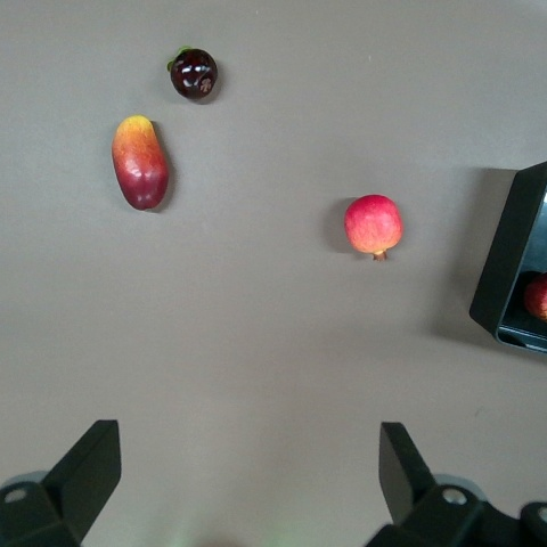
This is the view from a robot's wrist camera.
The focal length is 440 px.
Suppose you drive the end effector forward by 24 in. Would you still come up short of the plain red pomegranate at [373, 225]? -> No
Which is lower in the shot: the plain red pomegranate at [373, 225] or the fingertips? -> The fingertips
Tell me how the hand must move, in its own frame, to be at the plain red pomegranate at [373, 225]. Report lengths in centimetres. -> 13 to the right, then 9 up, then 41 forward
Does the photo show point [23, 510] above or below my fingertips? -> Below
